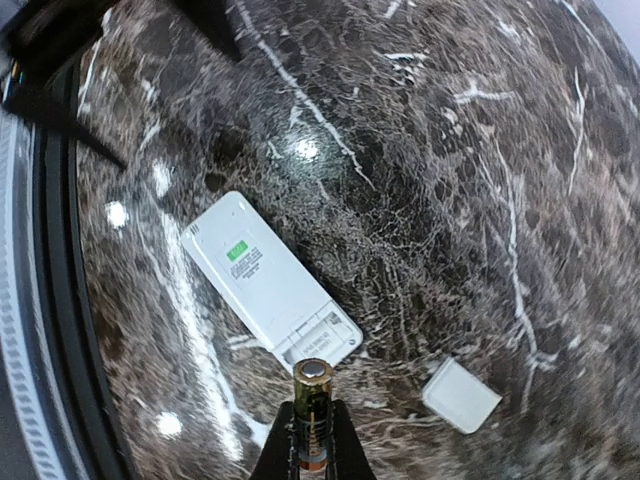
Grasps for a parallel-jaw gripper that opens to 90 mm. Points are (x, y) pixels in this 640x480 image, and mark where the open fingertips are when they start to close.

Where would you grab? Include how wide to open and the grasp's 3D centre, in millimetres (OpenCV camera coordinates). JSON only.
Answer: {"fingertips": [[415, 375], [495, 416]], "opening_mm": 79, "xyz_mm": [107, 114, 217]}

